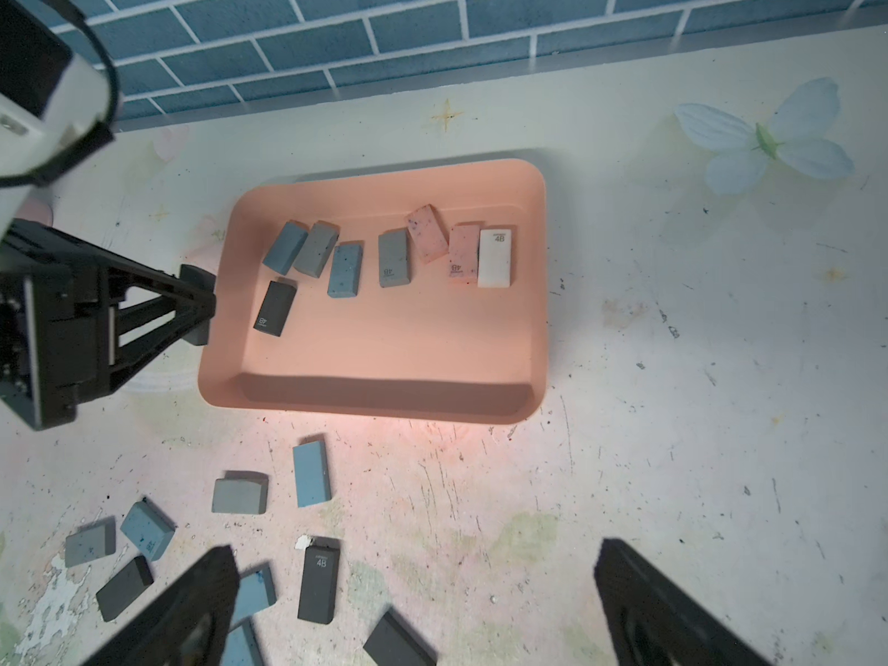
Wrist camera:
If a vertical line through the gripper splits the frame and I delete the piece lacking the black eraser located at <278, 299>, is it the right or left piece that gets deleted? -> right
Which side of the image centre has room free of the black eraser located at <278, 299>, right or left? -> right
